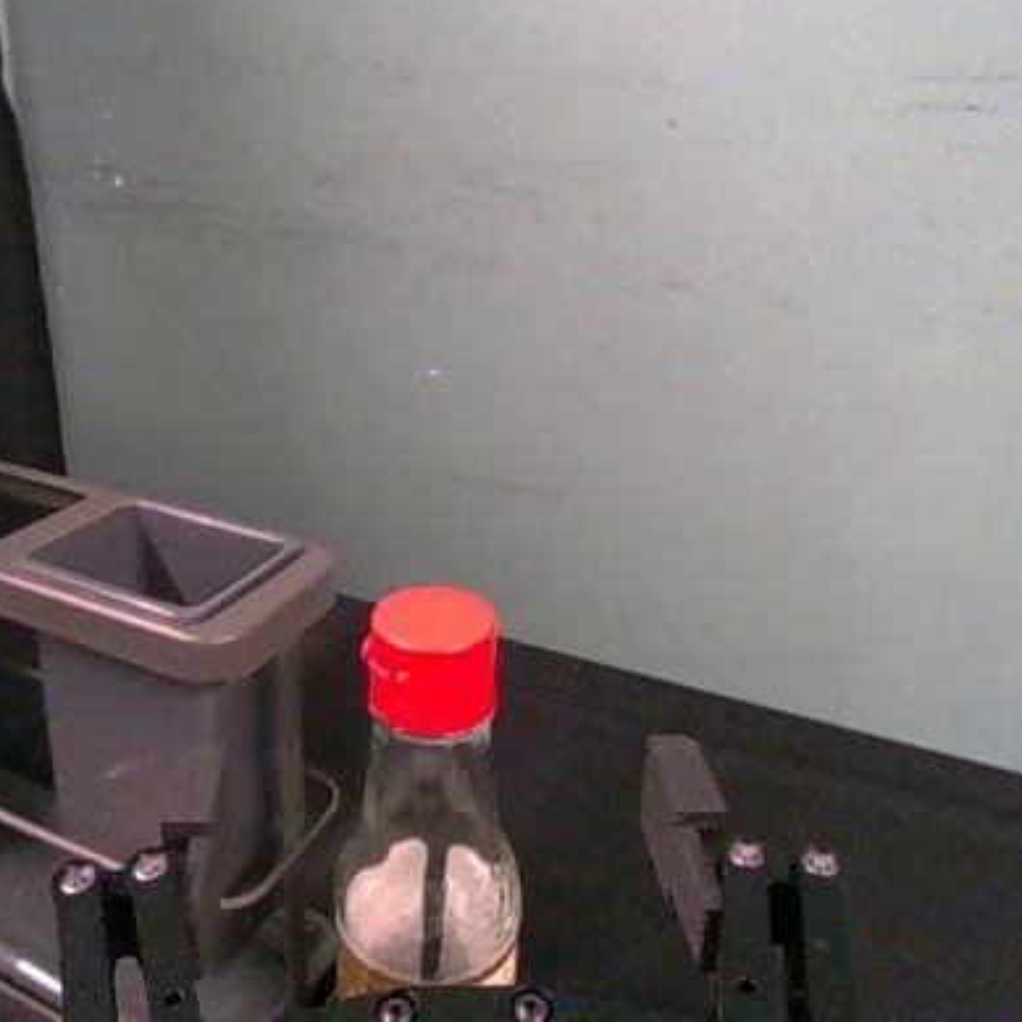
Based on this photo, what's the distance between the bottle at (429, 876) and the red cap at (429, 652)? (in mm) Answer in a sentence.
The segment joining the bottle at (429, 876) and the red cap at (429, 652) has a length of 61 millimeters.
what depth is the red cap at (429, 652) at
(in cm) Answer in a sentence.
The distance between the lens and the red cap at (429, 652) is 22 centimeters.
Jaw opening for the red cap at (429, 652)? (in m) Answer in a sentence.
Side to side, the width of the red cap at (429, 652) is about 0.03 meters.
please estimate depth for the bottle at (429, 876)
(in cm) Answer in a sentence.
From the viewpoint of this photo, the bottle at (429, 876) is 24 centimeters away.
